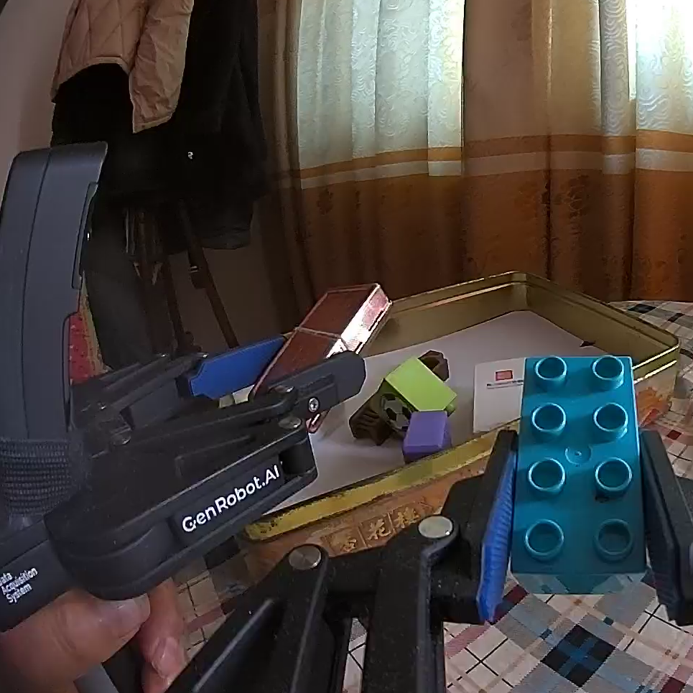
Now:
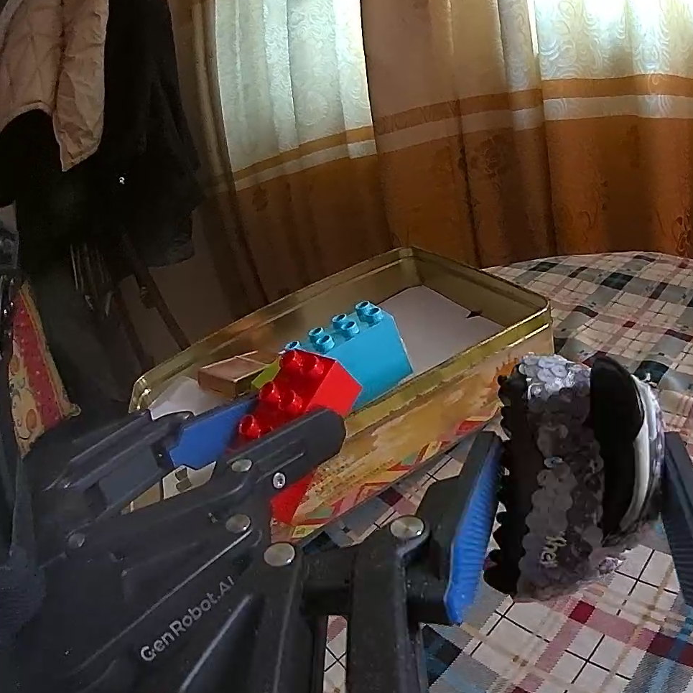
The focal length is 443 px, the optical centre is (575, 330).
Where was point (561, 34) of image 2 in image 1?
[660, 88]
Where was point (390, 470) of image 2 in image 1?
hidden
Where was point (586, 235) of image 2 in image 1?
[661, 285]
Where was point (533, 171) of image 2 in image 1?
[617, 216]
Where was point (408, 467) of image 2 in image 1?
hidden
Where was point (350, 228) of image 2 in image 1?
[419, 244]
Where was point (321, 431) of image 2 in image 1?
moved
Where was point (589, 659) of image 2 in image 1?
out of view
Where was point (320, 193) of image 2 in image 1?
[392, 205]
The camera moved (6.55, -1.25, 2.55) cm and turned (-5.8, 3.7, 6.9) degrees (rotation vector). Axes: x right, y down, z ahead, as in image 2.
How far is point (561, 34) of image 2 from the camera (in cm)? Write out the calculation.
Match in image 1: (660, 88)
Lens distortion: too large to triangulate
Estimated depth ≈ 55.1 cm
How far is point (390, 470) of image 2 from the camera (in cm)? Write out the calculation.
Match in image 1: hidden, so can't triangulate
Estimated depth ≈ 20.7 cm
